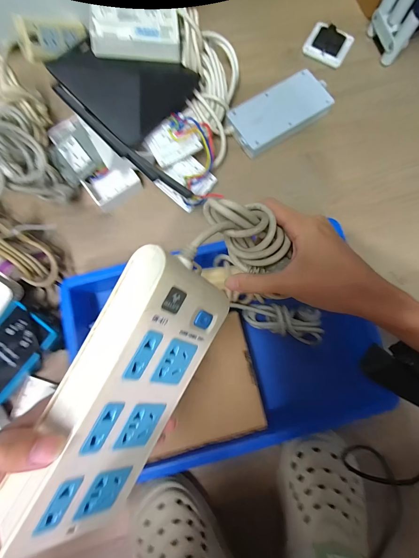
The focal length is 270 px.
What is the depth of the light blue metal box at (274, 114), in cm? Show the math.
Endpoints: (235, 138), (324, 83)
Real size ≈ 20.1 cm
Size in pixels = √((324 − 235)² + (138 − 83)²) = 105 px
Depth = focal length × real size / size in pixels = 270 × 20.1 / 105 = 51.7 cm
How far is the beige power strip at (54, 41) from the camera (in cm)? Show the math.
Endpoints: (16, 30), (86, 36)
Real size ≈ 12.5 cm
Size in pixels = √((86 − 16)² + (36 − 30)²) = 70 px
Depth = focal length × real size / size in pixels = 270 × 12.5 / 70 = 48.2 cm
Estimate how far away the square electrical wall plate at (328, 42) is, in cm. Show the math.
Endpoints: (309, 34), (347, 54)
Real size ≈ 8.9 cm
Size in pixels = √((347 − 309)² + (54 − 34)²) = 43 px
Depth = focal length × real size / size in pixels = 270 × 8.9 / 43 = 55.9 cm
